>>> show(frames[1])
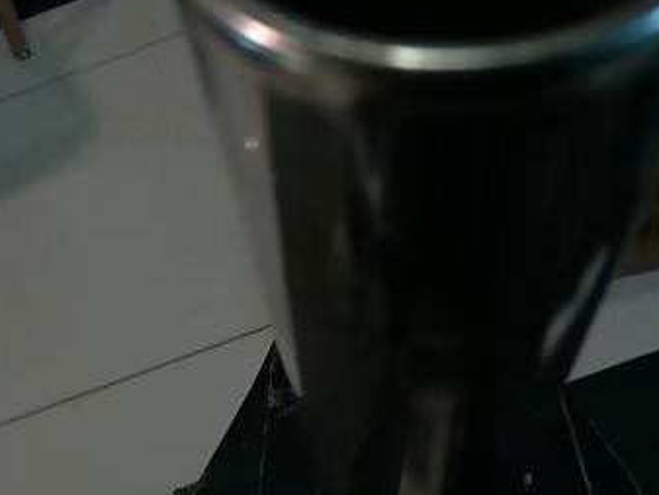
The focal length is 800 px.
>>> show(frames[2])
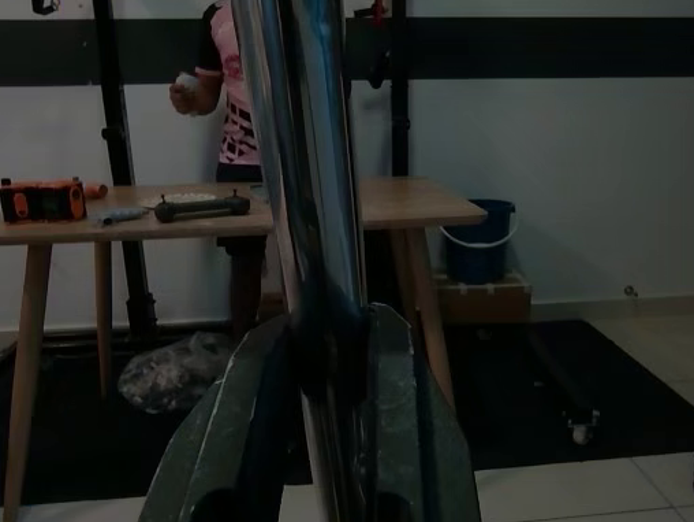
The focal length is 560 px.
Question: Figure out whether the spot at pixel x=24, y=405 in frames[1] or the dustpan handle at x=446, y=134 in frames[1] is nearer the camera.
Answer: dustpan handle at x=446, y=134 in frames[1]

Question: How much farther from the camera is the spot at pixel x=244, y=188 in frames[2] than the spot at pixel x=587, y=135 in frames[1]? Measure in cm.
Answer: 158.3

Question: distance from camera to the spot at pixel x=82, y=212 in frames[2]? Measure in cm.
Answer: 125.9

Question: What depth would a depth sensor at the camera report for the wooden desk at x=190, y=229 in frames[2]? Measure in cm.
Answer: 118.9

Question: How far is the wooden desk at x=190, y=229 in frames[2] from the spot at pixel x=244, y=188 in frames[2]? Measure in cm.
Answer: 46.5

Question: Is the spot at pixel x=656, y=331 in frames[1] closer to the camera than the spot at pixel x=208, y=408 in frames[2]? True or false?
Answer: False

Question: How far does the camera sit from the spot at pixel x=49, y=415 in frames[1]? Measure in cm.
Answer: 94.1

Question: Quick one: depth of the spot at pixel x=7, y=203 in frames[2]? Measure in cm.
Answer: 121.0

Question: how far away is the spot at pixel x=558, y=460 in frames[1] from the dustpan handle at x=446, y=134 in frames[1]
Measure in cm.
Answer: 3.6

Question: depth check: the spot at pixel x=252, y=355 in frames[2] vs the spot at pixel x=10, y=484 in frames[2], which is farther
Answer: spot at pixel x=10, y=484 in frames[2]

